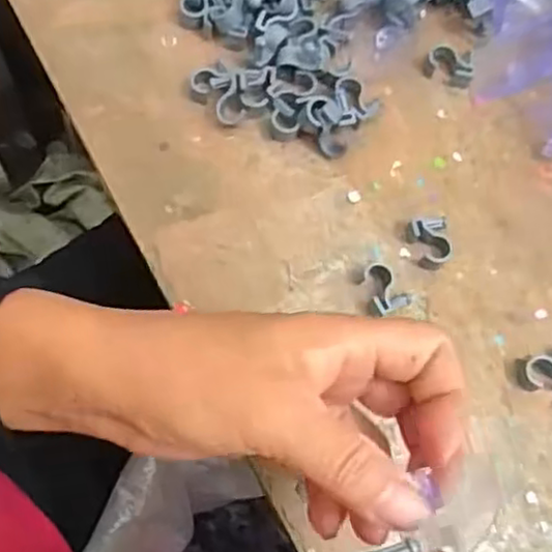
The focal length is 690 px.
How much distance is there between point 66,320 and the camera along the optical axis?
230 millimetres

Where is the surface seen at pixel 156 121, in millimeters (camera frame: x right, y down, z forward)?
(-64, -79, 366)

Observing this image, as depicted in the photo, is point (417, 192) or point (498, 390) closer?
point (498, 390)

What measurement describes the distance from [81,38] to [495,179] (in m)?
0.23

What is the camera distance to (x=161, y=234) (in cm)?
34.2

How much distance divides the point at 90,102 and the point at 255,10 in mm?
98

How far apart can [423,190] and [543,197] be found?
0.194ft

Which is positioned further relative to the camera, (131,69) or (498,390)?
(131,69)

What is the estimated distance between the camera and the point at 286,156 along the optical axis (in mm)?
368

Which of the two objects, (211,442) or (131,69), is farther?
(131,69)

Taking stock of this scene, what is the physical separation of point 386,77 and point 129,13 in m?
0.14

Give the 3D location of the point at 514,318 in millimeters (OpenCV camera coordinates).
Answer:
(111, 22, 351)

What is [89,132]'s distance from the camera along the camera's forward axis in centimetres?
36.0

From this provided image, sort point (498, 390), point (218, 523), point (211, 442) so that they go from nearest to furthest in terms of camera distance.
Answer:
point (211, 442), point (498, 390), point (218, 523)

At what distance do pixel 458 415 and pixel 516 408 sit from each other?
0.11 m

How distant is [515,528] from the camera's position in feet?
1.02

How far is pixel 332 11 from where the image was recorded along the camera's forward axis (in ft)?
1.29

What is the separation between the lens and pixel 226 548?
0.77 m

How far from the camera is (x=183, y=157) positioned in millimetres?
361

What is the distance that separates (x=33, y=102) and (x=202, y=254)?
0.84 meters

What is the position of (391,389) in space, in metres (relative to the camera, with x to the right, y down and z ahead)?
(0.041, 0.042, 0.256)

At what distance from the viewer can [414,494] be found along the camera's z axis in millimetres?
216

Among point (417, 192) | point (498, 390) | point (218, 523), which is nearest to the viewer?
point (498, 390)
